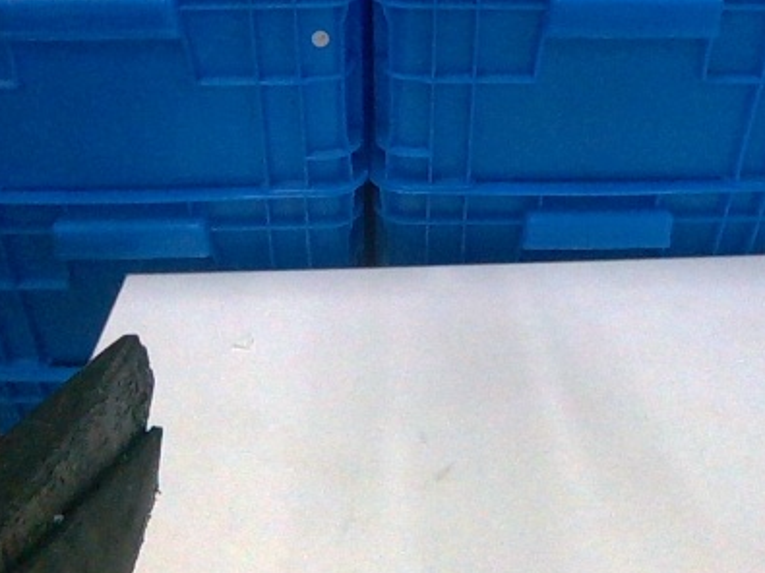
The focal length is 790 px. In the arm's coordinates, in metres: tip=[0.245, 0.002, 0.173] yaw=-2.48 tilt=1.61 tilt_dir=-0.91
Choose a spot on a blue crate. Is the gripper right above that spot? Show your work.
Blue crate: at (95, 24)
Where the gripper would land: below the picture
Error right in the picture ≈ -0.185 m
Error up in the picture ≈ 0.356 m
Picture right, in the arm's axes = (cos(yaw), sin(yaw)) = (cos(-2.48), sin(-2.48)) = (-0.789, -0.614)
Picture up, in the arm's axes = (-sin(yaw), cos(yaw)) = (0.614, -0.789)
Move = error right * picture right + error up * picture up = -0.185 * (-0.789, -0.614) + 0.356 * (0.614, -0.789) = (0.365, -0.167) m
New position = tip + move = (0.245, 0.002) + (0.365, -0.167) = (0.610, -0.165) m
Distance to move = sqrt(0.365^2 + (-0.167)^2) = 0.401 m
Lined up (within 0.02 m)? 0.401 >= 0.02, so no
